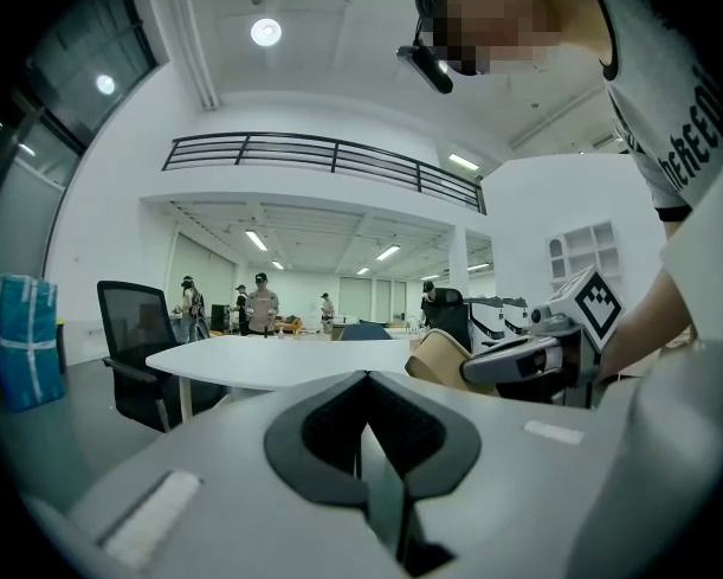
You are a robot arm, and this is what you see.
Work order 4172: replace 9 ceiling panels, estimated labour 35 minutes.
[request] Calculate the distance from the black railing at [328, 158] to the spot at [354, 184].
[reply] Approximately 0.74 metres.
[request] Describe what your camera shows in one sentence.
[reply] Your gripper's dark jaws point toward a white table in a large white room with a balcony, while a person on the right holds another gripper device bearing a black-and-white marker and other people stand in the background.
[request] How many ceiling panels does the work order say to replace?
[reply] The work order says to replace 9 ceiling panels.
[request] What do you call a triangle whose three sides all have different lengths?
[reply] A triangle with three sides of different lengths is called a scalene triangle.
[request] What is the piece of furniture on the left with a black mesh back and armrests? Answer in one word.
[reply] Chair
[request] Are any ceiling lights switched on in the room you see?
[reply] Yes, several are on.
